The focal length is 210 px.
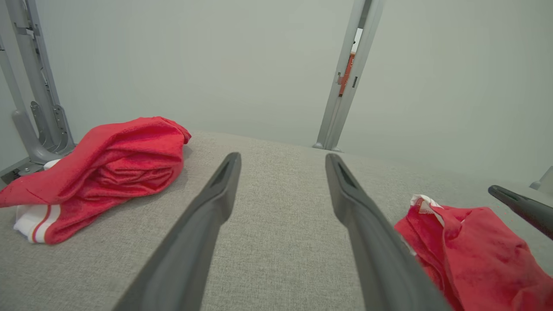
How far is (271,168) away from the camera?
0.36m

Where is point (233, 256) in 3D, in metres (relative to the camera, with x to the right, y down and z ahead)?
(-0.043, 0.111, 0.214)

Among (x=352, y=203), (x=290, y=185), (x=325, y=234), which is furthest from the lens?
(x=290, y=185)

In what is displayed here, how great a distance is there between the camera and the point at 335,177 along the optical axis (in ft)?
0.30

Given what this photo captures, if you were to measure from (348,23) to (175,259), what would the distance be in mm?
722

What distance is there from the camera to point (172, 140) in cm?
26.7

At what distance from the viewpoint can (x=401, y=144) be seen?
2.495 ft

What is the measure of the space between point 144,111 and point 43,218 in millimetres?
637

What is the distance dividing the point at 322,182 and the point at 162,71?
2.127ft

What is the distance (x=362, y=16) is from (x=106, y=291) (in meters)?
0.77

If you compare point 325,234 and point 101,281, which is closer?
point 101,281

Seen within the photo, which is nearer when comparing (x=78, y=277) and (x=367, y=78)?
(x=78, y=277)

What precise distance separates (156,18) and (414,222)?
801 millimetres

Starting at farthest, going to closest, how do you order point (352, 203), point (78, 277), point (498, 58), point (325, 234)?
point (498, 58) → point (325, 234) → point (78, 277) → point (352, 203)

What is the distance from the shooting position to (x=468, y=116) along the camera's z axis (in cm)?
69.6

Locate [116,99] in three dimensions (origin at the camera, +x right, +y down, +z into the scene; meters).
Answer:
(-0.567, -0.174, 0.739)

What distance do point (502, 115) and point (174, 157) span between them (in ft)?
3.29

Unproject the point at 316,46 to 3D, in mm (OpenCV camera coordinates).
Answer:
(126, -309, 643)

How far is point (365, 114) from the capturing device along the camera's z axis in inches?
28.38

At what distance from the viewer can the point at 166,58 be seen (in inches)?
26.42

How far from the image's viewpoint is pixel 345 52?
0.65m

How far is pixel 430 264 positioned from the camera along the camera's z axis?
0.21 metres
